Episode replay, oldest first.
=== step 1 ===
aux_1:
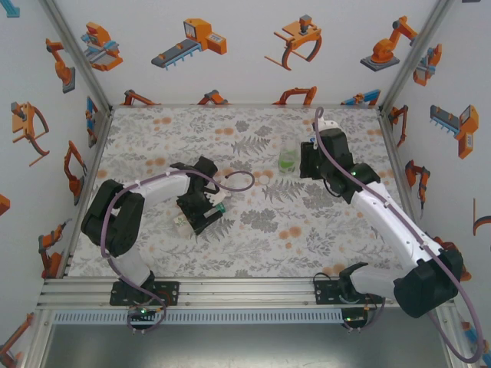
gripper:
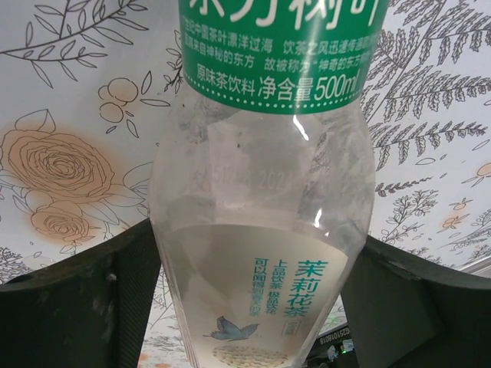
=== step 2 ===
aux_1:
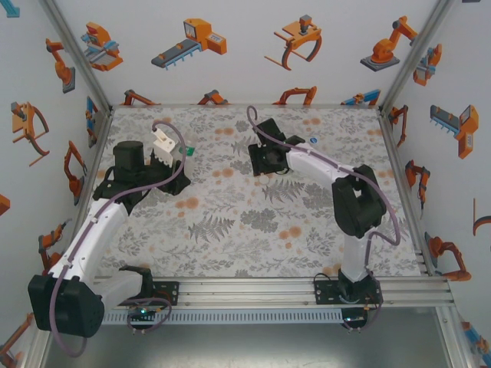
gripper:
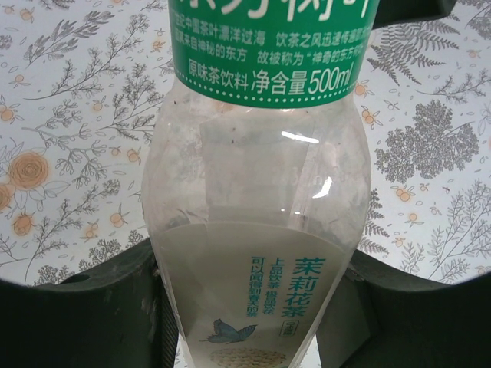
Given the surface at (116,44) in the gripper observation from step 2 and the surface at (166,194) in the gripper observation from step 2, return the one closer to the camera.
the surface at (166,194) in the gripper observation from step 2
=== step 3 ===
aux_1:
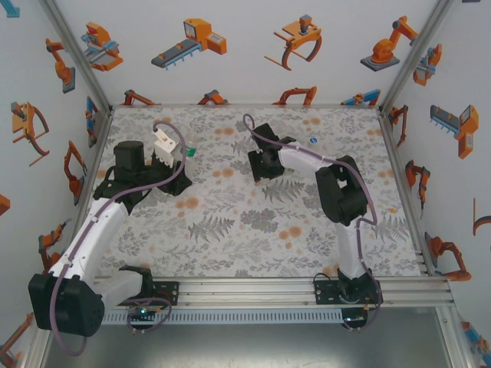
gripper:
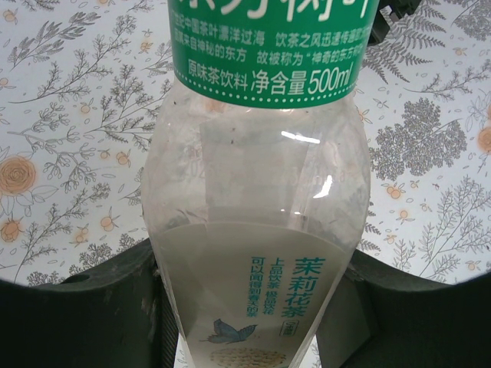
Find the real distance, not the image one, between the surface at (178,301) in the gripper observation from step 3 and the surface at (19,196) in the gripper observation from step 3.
29.8 centimeters
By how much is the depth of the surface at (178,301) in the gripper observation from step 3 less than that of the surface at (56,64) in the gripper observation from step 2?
23.8 centimeters
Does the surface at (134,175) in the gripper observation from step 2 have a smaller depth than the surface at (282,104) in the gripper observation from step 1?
no
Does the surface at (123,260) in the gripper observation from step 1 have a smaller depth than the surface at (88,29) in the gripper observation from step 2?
yes
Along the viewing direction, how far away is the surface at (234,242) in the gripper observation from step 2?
6.7 centimeters
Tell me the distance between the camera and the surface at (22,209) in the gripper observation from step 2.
30.6 centimeters
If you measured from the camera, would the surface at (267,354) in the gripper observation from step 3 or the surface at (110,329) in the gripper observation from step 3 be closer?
the surface at (110,329) in the gripper observation from step 3
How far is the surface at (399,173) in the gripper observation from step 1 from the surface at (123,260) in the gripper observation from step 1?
12.2 centimeters
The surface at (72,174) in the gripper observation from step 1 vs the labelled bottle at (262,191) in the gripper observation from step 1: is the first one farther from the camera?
yes
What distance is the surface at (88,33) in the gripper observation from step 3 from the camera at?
33.3 centimeters
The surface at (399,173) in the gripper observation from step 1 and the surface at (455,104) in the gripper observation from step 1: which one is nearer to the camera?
the surface at (455,104) in the gripper observation from step 1
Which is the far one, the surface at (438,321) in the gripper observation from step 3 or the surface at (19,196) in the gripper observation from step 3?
the surface at (19,196) in the gripper observation from step 3
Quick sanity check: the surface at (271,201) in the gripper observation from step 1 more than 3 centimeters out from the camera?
yes
